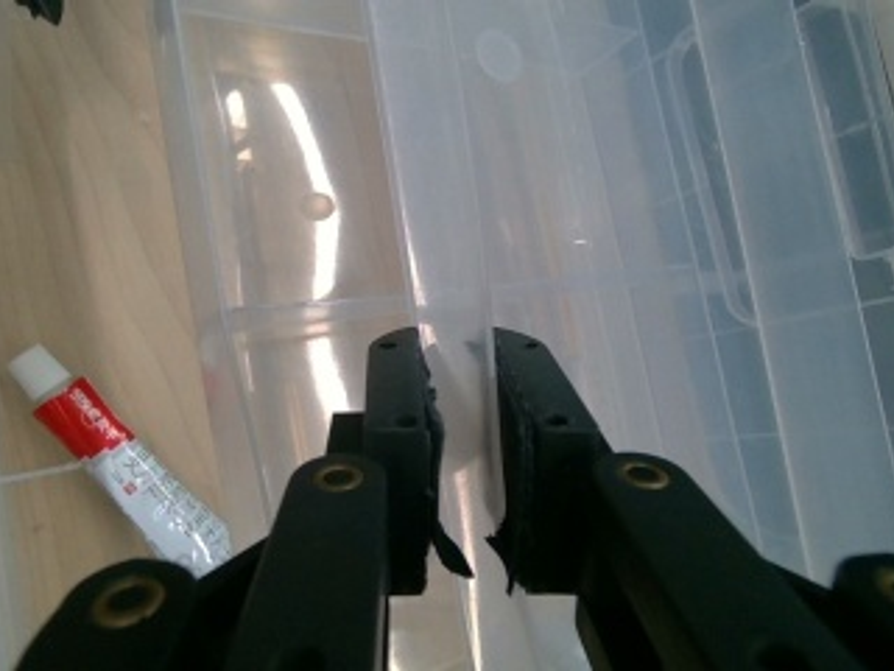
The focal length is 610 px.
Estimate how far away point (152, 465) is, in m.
0.234
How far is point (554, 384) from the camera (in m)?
0.088
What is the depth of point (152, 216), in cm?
26.0
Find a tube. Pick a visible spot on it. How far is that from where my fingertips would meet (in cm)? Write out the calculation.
Where the fingertips would meet: pixel (449, 371), depth ≈ 11.2 cm
Tube: pixel (185, 535), depth ≈ 23.4 cm
Forward = object depth - fingertip depth = 23.4 - 11.2 = 12.2 cm
Right of the fingertips ≈ -9.2 cm
Down from the fingertips ≈ 7.1 cm
Distance = √(forward² + right² + down²) = √(12.2² + (-9.2)² + 7.1²) = 16.8 cm
